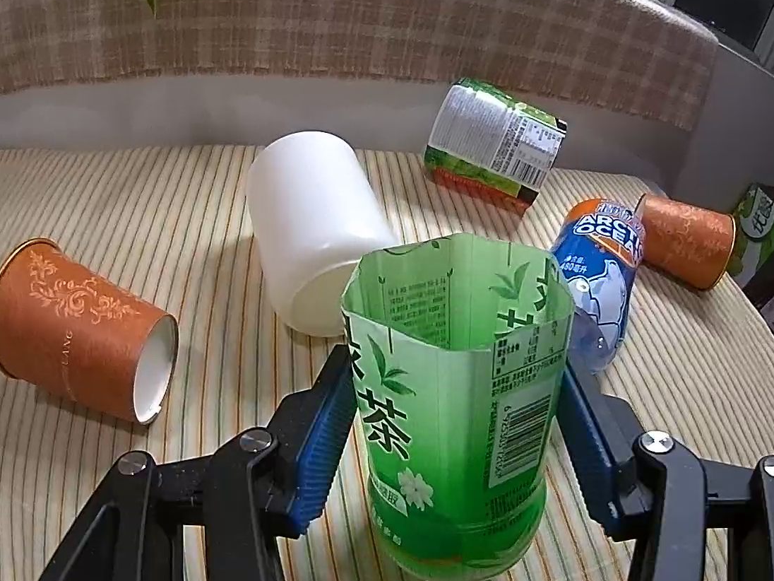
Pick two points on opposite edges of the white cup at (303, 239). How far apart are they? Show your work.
Real size ≈ 7.1 cm
Edges: (260, 261), (379, 201)
Size in the image = √((379 − 260)² + (261 − 201)²) = 133 px
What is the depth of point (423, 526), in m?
0.12
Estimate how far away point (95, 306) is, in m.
0.14
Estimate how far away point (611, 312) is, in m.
0.22
